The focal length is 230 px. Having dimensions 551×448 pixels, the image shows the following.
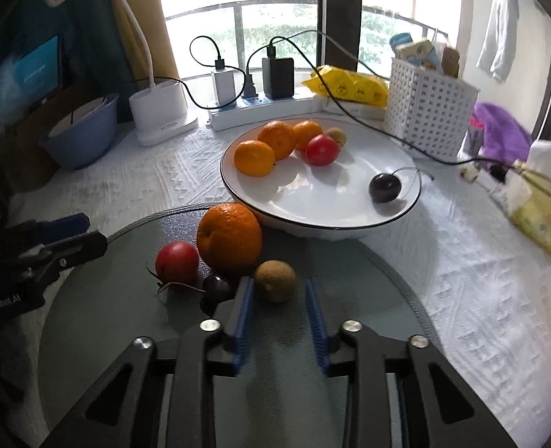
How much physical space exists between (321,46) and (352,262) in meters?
0.42

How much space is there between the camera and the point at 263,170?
0.20m

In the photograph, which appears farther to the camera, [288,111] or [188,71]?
[188,71]

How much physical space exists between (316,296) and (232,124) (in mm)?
279

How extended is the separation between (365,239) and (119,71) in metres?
0.47

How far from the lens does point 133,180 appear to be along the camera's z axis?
9.16 inches

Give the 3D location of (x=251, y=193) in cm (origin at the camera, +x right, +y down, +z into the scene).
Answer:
(-2.0, -2.5, 18.2)

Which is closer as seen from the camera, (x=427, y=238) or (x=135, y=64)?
(x=427, y=238)

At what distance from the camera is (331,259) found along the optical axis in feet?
0.50

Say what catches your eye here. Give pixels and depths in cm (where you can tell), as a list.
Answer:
- red fruit (177,261): 12.9 cm
- dark cherry (385,188): 16.3 cm
- white perforated basket (429,104): 18.1 cm
- yellow packet (347,83): 28.4 cm
- small brown fruit (276,280): 11.7 cm
- blue bowl (86,137)

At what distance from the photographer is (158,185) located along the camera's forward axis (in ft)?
0.73

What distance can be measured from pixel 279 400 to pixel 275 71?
0.36 m

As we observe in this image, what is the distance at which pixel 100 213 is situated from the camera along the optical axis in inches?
7.77

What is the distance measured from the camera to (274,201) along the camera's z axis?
7.21 inches

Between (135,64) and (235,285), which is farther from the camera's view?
(135,64)

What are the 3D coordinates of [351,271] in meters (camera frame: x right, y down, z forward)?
(0.051, 0.032, 0.146)

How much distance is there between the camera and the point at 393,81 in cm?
22.5

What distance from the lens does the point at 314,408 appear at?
3.54 inches
